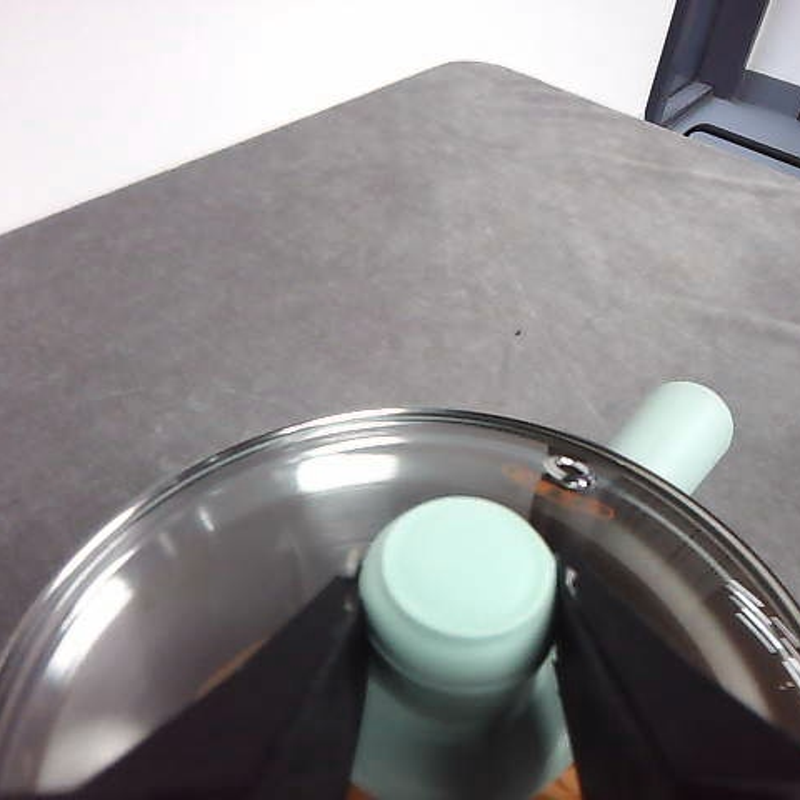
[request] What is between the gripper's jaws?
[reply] A mint green knob
[request] what sideways move puts the gripper in line with the lid at pixel (250, 552)? Measure in cm.
[reply] 4.9 to the left
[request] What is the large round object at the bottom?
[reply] A clear glass lid
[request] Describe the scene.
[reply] A gripper with two dark jaws is holding the mint green knob of a round glass lid. A mint green handle sticks out beyond the lid, above a grey tabletop. The background is mostly white, with a dark-framed structure in the top right corner.
[request] Robot, how far forward along the gripper's axis is the lid at pixel (250, 552) from your fingertips? Measure in cm. Digits only.
[reply] 4.4
